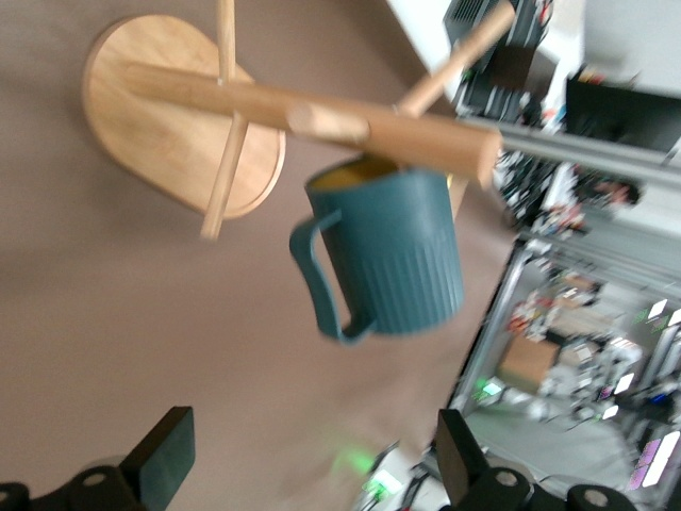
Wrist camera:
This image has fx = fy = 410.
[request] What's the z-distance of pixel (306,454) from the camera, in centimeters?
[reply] It's about 85.2 cm away.
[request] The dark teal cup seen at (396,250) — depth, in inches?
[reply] It's about 8.4 in away.
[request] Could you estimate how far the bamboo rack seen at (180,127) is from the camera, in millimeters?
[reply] I'd say 362 mm.
